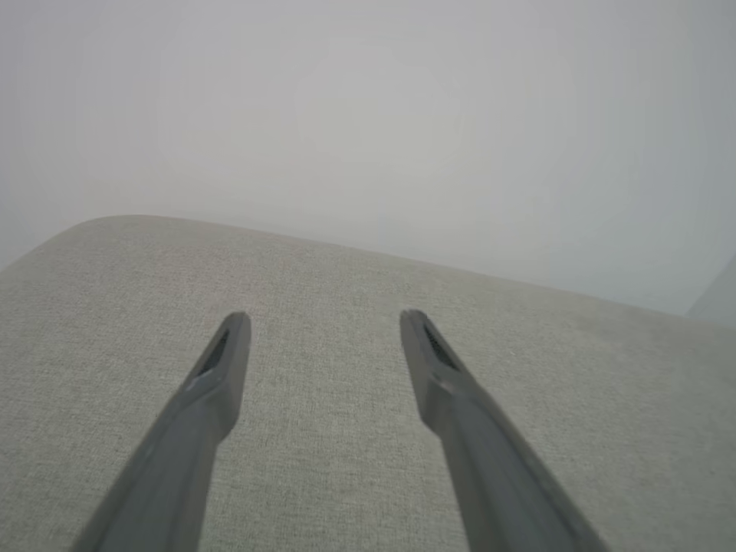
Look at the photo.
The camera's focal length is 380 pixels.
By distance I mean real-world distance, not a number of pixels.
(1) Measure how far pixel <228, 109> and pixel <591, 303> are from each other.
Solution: Approx. 21.2 in.
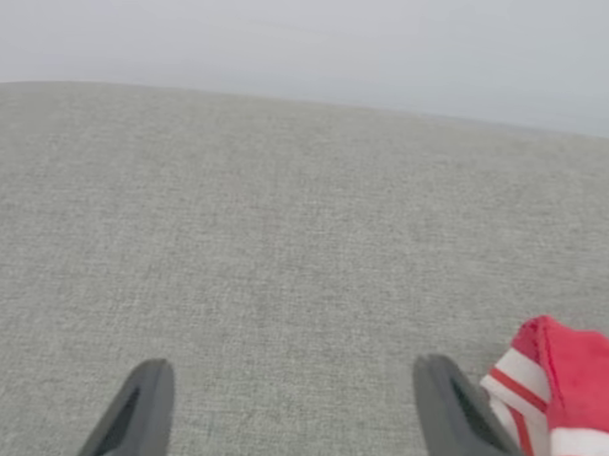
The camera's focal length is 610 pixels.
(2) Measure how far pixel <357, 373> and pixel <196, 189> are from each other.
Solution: Approx. 5.6 in.
